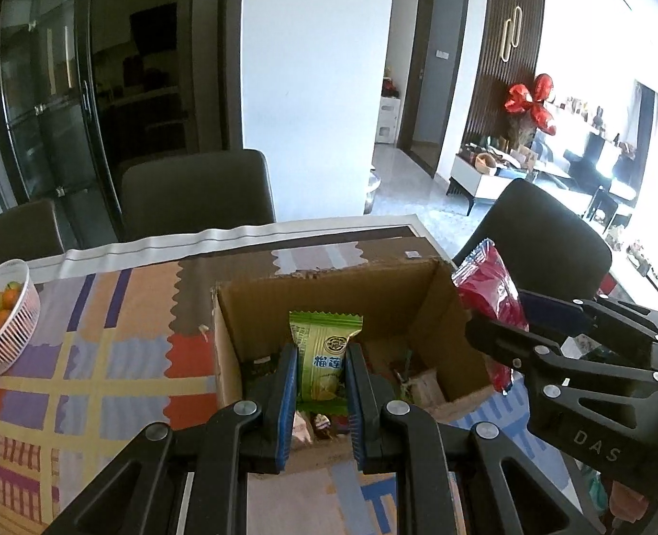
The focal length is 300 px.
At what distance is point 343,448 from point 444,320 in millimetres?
183

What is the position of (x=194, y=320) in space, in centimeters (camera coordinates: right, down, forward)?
(-19.3, 7.5, 38.6)

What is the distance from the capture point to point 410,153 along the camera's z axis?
10.421 feet

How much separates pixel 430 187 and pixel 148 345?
2.625 m

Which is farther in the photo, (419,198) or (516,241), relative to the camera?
(419,198)

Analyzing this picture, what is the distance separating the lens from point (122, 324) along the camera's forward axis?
1.188 ft

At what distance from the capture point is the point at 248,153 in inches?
24.19

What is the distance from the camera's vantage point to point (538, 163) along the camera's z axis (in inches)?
90.45

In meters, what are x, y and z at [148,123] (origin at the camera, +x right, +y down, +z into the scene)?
(-1.853, -1.511, 2.364)

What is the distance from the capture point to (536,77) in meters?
1.692

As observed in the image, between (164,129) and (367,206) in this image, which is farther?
(164,129)

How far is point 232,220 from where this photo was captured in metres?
0.643

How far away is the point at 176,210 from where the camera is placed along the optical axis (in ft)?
1.970

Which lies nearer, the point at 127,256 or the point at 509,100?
the point at 127,256

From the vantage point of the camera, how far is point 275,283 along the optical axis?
0.251 metres

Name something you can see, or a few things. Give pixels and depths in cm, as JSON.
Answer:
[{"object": "small green packet", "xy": [324, 355], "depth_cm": 11.3}, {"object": "patterned tablecloth", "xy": [85, 383], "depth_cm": 27.7}, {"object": "open cardboard box", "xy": [420, 297], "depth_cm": 32.6}]

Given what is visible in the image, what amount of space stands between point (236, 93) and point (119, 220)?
0.946 metres

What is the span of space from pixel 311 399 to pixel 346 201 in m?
1.416
